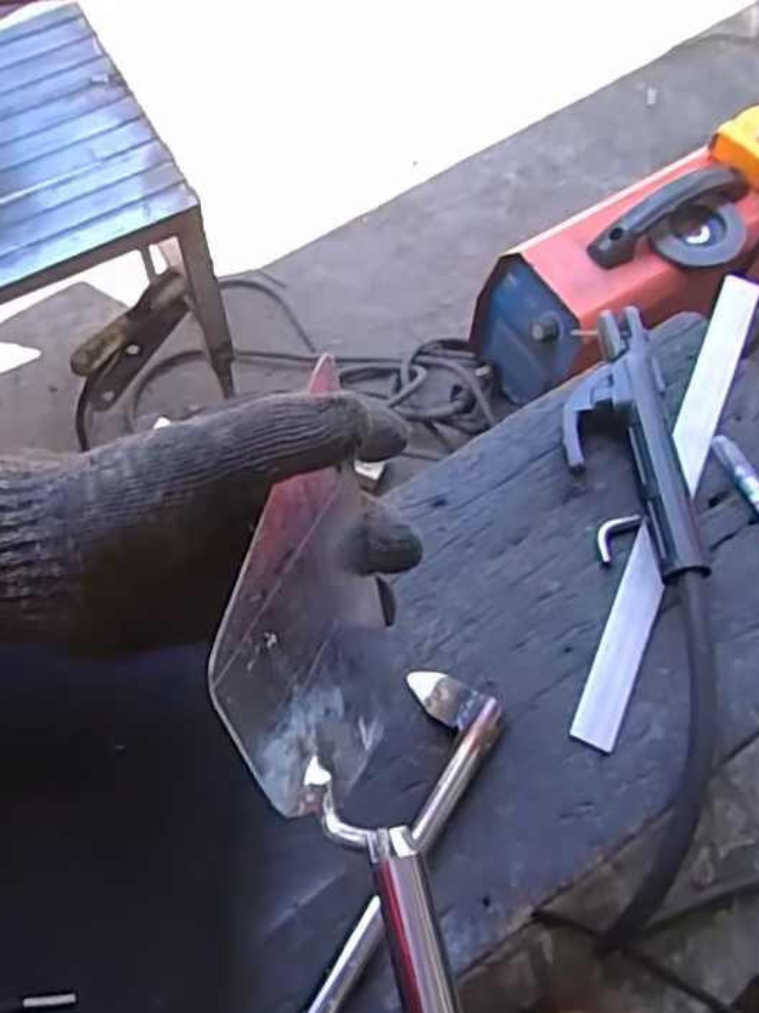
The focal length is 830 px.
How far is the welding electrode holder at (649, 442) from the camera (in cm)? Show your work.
Edges: (601, 315), (668, 584)
Physical span ≈ 17.6 cm
Span in the image = √((668 - 601)² + (584 - 315)²) = 277 px
Depth = focal length × physical span / span in the image = 830 × 17.6 / 277 = 52.7 cm
